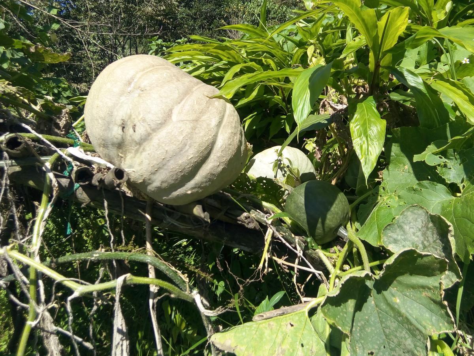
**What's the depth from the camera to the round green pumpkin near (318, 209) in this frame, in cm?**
98.5 centimetres.

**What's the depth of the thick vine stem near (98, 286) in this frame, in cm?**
80.6 centimetres.

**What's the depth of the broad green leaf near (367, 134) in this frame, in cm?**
86.8 centimetres.

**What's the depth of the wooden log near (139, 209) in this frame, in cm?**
99.5 centimetres.

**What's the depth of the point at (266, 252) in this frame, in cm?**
100.0 centimetres.

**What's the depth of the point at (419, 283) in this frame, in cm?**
84.4 centimetres.

